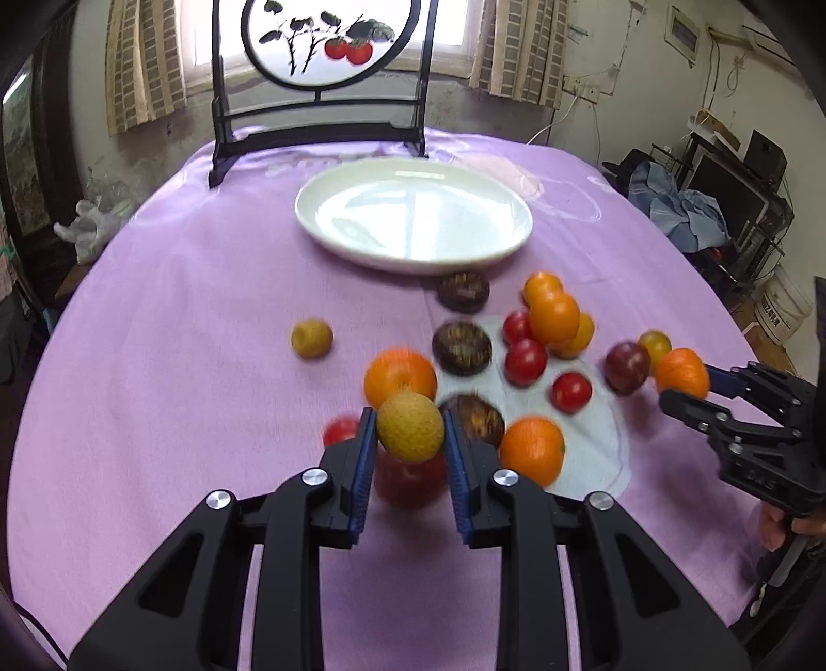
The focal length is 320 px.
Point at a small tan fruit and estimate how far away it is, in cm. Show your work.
Position in the image: (311, 338)
Edge pixels: (312, 318), (312, 358)
Apparent size = 358 - 318 = 40 px
True size ≈ 2.7 cm
Distance = focal length · true size / apparent size = 320 · 2.7 / 40 = 21.6 cm
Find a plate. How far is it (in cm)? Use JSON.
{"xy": [397, 215], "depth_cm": 33.6}
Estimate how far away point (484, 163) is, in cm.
47.2
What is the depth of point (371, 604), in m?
0.12
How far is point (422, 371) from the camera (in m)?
0.18
